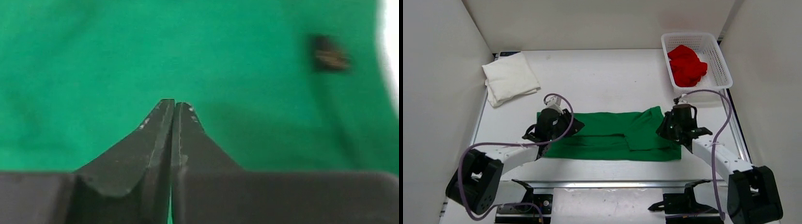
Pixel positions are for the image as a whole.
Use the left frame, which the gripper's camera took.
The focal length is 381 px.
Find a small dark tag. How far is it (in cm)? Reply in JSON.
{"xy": [326, 53], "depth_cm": 15.8}
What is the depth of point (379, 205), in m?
0.03
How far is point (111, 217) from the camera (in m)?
0.05
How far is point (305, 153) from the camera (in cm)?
17.3
